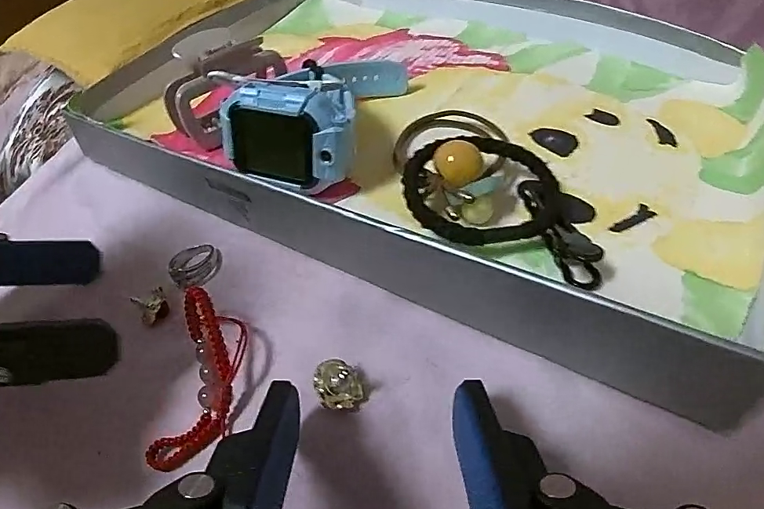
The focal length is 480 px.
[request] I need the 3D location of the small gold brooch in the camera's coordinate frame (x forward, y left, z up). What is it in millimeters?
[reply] [167, 81, -11]
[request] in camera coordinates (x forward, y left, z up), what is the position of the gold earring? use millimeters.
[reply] [135, 9, -32]
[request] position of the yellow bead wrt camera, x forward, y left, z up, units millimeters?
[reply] [162, -30, 40]
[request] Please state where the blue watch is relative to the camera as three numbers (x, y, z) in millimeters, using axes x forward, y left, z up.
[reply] [174, 32, 51]
